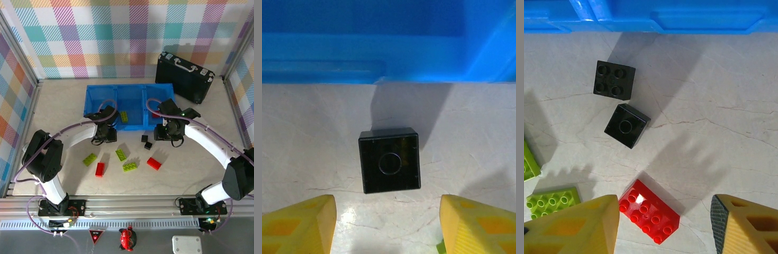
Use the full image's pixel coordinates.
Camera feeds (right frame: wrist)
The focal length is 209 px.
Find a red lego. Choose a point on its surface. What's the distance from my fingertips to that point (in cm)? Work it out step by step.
Where the fingertips would meet: pixel (665, 206), depth ≈ 9.3 cm
Red lego: pixel (649, 211), depth ≈ 21.1 cm
Ahead = object depth - fingertip depth = 21.1 - 9.3 = 11.8 cm
Right of the fingertips ≈ -1.4 cm
Down from the fingertips ≈ 5.1 cm
Distance = √(ahead² + right² + down²) = √(11.8² + (-1.4)² + 5.1²) = 12.9 cm
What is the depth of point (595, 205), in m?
0.08
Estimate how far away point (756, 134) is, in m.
0.20
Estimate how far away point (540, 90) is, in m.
0.23
